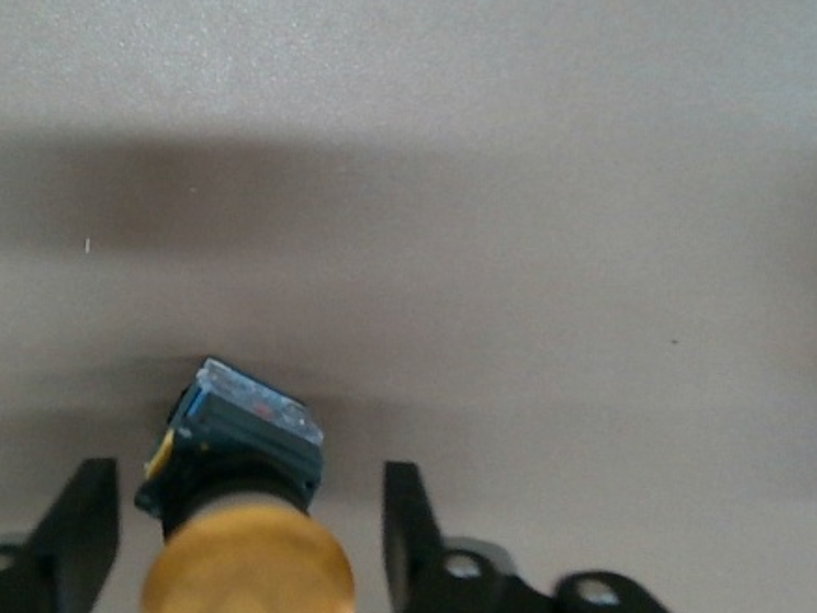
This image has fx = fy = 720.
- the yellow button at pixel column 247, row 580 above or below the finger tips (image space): below
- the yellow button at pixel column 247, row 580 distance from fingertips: 45 millimetres
